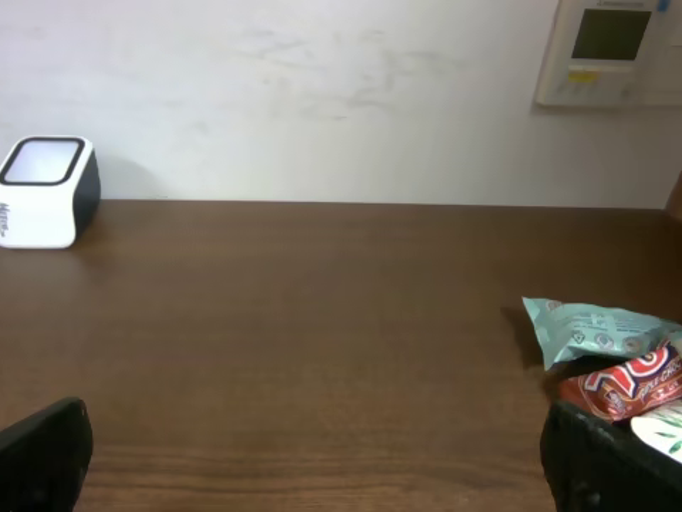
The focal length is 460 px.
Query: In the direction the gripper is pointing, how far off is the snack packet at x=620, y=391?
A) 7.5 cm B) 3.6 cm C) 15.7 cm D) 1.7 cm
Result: C
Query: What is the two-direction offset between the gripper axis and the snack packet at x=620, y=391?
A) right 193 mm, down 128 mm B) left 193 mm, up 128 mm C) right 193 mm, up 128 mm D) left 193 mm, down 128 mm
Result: A
